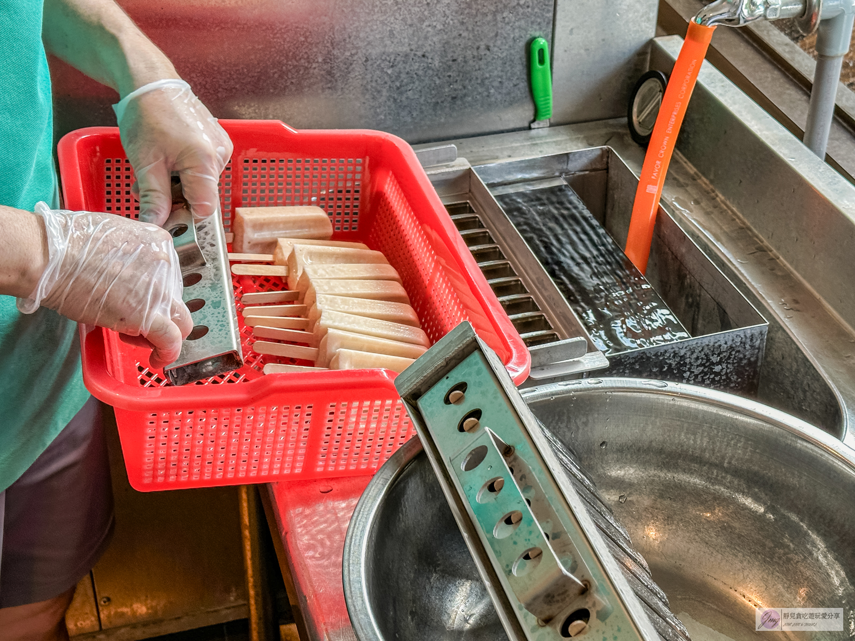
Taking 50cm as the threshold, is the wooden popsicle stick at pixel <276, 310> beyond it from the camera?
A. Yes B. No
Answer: A. Yes
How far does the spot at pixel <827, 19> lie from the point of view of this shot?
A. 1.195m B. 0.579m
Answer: A. 1.195m
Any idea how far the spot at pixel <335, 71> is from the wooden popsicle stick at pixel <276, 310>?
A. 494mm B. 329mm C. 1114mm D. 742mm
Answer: B. 329mm
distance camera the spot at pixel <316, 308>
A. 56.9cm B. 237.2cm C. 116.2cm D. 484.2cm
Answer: C. 116.2cm
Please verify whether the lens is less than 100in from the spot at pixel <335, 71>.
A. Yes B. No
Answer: A. Yes
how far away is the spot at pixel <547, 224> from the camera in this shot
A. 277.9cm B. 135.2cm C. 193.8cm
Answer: B. 135.2cm
